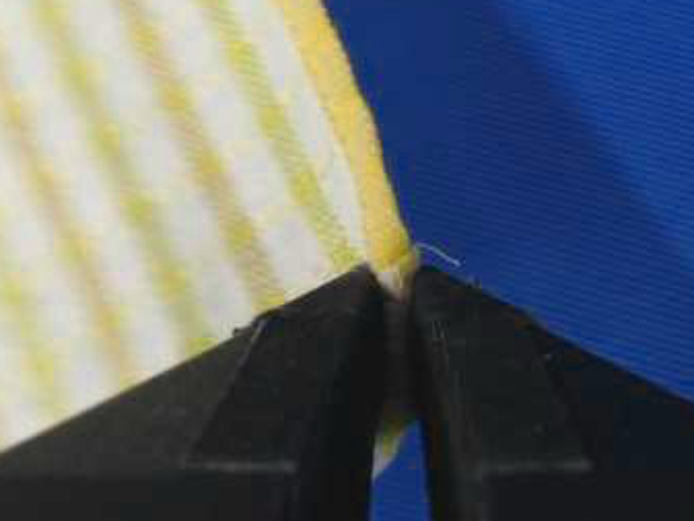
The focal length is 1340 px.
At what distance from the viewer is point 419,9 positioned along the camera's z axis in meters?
0.244

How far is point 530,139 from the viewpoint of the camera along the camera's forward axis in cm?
23.5

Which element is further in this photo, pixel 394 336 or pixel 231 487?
pixel 394 336

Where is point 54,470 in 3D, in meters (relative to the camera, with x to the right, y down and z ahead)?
(-0.019, 0.013, 0.086)

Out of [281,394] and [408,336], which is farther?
[408,336]

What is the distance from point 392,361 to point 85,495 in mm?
67

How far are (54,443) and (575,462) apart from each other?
0.035 metres

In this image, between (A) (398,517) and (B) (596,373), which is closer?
(B) (596,373)

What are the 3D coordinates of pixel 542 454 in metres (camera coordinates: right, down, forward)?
(0.013, 0.013, 0.092)

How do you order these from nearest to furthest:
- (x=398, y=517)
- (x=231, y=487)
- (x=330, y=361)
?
(x=231, y=487) → (x=330, y=361) → (x=398, y=517)

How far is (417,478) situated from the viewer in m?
0.219

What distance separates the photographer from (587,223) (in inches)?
9.08

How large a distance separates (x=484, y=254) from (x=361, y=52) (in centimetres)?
4.4

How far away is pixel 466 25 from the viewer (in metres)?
0.242

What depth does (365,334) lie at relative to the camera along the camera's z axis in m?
0.127

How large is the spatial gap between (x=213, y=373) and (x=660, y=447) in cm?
3.6

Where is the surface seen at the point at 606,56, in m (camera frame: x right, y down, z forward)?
(0.047, -0.037, 0.240)

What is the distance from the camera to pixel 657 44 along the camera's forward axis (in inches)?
9.48

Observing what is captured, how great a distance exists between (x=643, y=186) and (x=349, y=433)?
138 mm

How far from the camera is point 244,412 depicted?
9.9 cm

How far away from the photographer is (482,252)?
22.9 cm

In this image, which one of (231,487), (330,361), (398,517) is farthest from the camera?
(398,517)

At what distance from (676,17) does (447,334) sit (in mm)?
140
